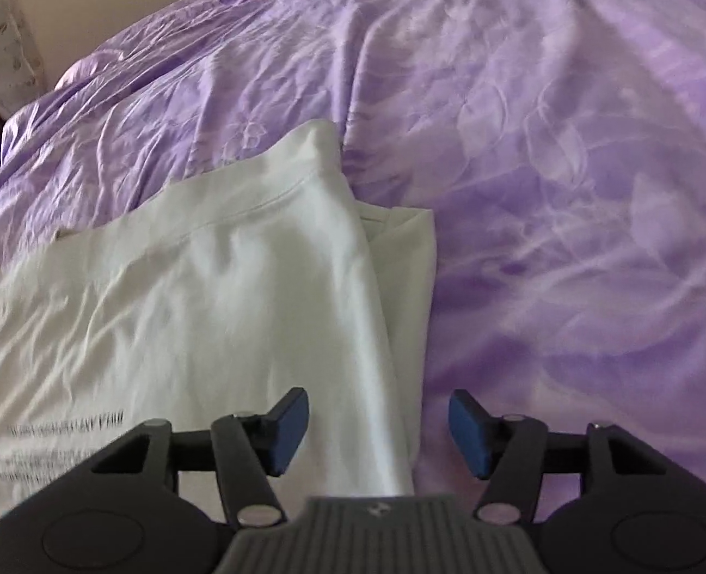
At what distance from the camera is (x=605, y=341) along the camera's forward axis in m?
0.160

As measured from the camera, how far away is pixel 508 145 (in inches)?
9.29

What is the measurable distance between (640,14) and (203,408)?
49.8 centimetres

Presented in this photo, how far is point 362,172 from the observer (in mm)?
266

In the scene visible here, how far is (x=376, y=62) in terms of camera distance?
32.1 centimetres

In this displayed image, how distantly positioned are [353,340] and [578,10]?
14.76 inches

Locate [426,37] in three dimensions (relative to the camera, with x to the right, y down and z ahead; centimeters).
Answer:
(6.5, -23.4, 32.6)

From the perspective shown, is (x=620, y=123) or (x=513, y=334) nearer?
(x=513, y=334)

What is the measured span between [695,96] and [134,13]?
1872mm

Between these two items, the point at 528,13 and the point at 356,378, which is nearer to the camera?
the point at 356,378

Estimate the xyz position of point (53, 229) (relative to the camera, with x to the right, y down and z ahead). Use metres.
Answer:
(-0.338, -0.067, 0.364)

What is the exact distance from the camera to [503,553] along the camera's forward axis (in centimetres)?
4.4

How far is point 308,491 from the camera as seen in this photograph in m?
0.168

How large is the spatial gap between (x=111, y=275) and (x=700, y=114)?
0.490m

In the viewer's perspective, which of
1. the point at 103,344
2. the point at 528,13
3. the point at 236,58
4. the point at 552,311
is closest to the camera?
the point at 552,311

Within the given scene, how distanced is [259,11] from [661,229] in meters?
0.665

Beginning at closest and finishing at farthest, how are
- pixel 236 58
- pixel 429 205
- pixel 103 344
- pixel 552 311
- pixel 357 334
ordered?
1. pixel 552 311
2. pixel 357 334
3. pixel 429 205
4. pixel 103 344
5. pixel 236 58

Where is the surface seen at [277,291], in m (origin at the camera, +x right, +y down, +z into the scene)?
(-0.044, 0.002, 0.238)

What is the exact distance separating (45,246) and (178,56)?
380mm

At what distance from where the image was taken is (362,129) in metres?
0.286

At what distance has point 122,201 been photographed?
347 mm

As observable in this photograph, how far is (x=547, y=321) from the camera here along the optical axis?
0.585 feet

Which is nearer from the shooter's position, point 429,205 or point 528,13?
point 429,205
